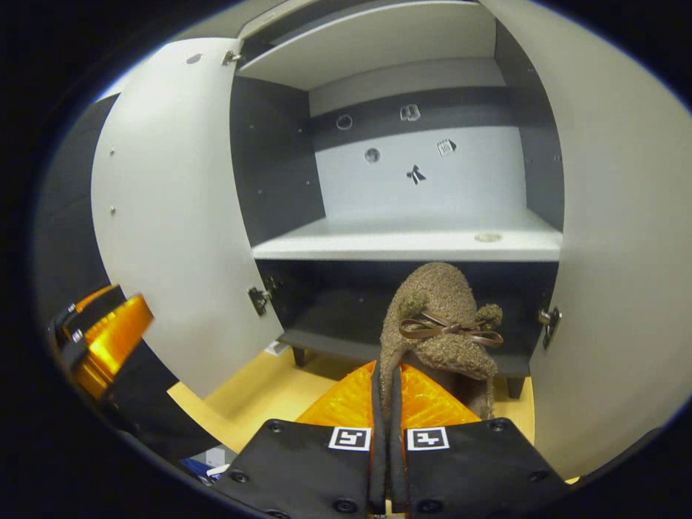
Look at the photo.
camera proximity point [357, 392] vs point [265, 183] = point [357, 392]
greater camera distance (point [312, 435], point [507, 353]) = point [507, 353]
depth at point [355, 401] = 92 mm
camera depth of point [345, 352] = 382 mm
